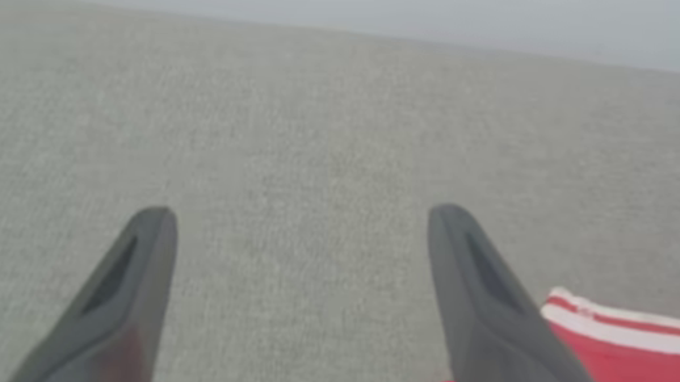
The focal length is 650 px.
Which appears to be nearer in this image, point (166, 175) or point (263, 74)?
point (166, 175)

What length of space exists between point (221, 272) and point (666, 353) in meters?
0.166

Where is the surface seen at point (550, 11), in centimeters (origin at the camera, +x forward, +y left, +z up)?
(60.5, -19.7, 17.0)

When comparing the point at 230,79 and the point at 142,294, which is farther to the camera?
the point at 230,79

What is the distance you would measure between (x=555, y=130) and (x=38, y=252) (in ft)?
0.869

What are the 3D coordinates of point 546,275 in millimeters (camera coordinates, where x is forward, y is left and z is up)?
(264, -84, -34)

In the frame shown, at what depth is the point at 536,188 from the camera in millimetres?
309

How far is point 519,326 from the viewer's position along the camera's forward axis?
0.079 metres

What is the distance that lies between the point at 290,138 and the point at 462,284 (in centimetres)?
23.3

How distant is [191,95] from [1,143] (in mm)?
95

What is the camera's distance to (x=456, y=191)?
0.298 m

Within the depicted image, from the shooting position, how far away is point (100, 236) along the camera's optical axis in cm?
24.7

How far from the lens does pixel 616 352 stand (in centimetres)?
23.4

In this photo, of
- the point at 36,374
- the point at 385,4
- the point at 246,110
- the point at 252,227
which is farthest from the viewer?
the point at 385,4

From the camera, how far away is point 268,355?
0.217m

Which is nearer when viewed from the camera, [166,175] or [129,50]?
[166,175]

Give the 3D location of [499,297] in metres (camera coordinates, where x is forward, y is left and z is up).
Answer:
(0.086, -0.021, -0.014)

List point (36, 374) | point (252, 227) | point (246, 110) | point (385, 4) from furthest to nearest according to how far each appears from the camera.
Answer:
1. point (385, 4)
2. point (246, 110)
3. point (252, 227)
4. point (36, 374)

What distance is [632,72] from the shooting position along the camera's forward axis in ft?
1.429

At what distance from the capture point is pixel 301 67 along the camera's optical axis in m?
0.378

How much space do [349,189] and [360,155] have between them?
2.7 centimetres

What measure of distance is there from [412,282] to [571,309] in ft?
0.201

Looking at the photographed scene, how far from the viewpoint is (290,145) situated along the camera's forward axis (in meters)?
0.310
